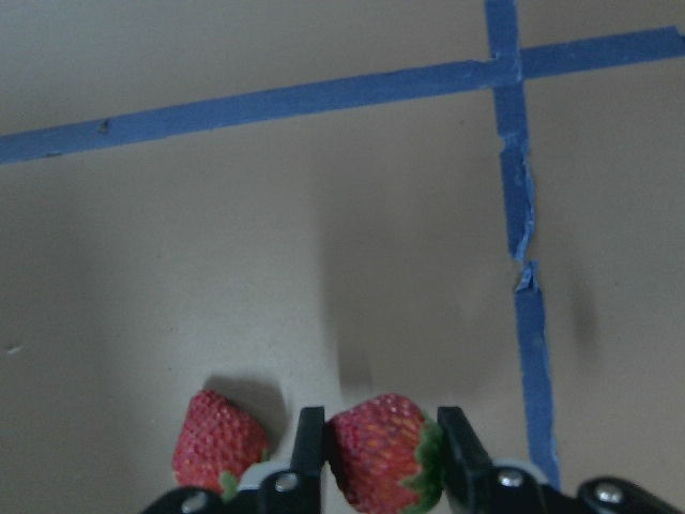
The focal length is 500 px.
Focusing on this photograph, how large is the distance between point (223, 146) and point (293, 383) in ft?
0.286

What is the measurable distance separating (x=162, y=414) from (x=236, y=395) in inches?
1.16

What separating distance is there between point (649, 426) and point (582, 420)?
0.073 ft

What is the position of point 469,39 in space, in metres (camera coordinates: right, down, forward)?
(0.041, -0.071, 0.161)

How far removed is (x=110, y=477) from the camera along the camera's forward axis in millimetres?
188

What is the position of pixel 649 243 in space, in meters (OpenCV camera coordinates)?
(0.101, -0.005, 0.163)

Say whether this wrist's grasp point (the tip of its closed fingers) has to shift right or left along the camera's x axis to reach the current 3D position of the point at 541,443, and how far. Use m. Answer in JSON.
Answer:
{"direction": "right", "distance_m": 0.056}

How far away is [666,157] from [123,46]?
0.606ft

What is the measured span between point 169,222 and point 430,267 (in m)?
0.093

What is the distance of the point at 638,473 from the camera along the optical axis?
0.563 feet

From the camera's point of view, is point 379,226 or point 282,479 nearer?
point 282,479

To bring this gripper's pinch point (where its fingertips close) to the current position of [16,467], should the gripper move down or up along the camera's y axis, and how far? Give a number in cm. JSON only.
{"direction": "down", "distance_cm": 2.3}

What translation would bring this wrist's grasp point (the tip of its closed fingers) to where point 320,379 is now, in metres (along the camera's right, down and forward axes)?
(-0.021, -0.015, 0.017)

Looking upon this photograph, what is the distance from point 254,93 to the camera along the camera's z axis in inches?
6.63

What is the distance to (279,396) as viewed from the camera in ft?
0.588

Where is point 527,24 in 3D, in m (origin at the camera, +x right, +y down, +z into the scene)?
(0.059, -0.075, 0.159)

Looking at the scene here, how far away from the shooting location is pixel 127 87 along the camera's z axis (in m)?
0.172

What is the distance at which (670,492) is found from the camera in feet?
0.562

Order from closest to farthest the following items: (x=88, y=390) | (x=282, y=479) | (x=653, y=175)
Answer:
(x=282, y=479) < (x=653, y=175) < (x=88, y=390)

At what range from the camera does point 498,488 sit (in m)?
0.108

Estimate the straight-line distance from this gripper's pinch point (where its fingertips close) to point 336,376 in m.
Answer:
0.027

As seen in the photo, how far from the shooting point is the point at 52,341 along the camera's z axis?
0.606ft

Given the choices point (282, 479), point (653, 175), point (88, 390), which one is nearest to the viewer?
point (282, 479)

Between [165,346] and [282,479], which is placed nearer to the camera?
[282,479]

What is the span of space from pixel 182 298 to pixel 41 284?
54mm

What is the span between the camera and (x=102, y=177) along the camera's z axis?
0.578 ft
